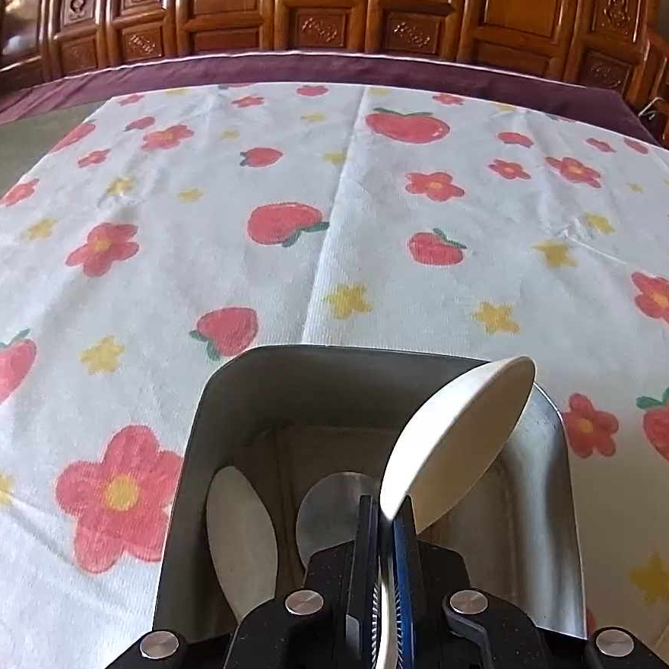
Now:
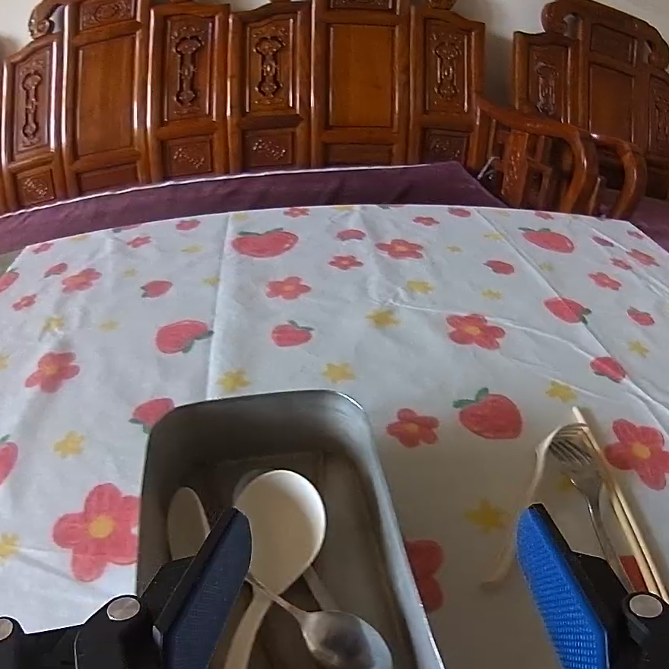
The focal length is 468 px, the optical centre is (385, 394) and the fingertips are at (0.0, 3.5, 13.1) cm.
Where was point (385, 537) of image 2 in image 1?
[536, 589]
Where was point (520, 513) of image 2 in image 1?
out of view
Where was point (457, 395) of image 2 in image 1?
[641, 389]
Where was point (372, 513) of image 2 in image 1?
[520, 551]
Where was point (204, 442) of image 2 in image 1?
[290, 397]
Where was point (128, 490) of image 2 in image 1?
[169, 443]
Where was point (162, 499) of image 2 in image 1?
[211, 469]
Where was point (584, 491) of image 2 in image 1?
out of view
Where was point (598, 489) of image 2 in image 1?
out of view
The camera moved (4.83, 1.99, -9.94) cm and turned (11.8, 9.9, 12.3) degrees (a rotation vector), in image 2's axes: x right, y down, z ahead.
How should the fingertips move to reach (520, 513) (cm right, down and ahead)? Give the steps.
Same point in image 1: out of view, so can't triangulate
Depth ≈ 27.7 cm
Right of the camera ≈ 8.4 cm
Down from the camera ≈ 7.4 cm
Offset = (right, down, depth) − fingertips = (8.4, 7.4, 27.7) − (0.0, 3.5, 13.1) = (8.4, 3.9, 14.6) cm
Between the fingers? no
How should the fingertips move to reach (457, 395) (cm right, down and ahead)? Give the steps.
Same point in image 1: (641, 389)
Lens distortion: too large to triangulate
Depth ≈ 35.2 cm
Right of the camera = (x − centre x) × depth / focal length = (457 − 385) × 35.2 / 468 = 5.4 cm
Down from the camera = (y − centre y) × depth / focal length = (395 − 394) × 35.2 / 468 = 0.1 cm
Offset = (right, down, depth) − fingertips = (5.4, 0.1, 35.2) − (0.0, 3.5, 13.1) = (5.4, -3.4, 22.1) cm
Between the fingers? no
